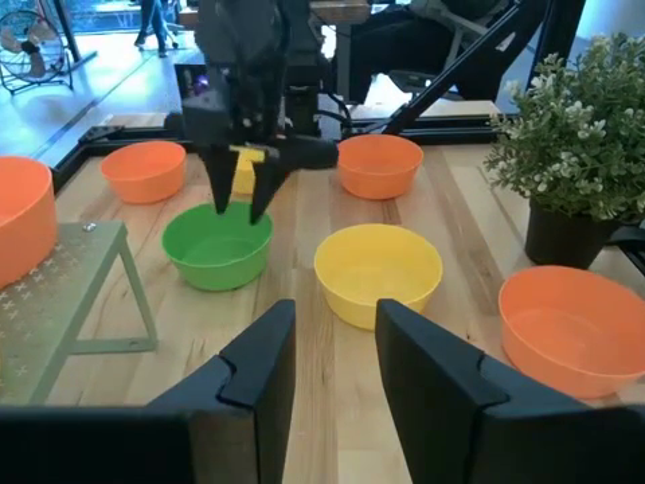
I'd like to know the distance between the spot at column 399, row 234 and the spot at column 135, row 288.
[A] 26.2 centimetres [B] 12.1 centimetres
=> A
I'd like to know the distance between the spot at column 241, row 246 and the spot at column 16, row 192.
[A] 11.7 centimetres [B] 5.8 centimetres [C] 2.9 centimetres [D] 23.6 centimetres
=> D
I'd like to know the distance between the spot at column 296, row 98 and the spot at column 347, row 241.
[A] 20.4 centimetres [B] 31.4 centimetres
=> B
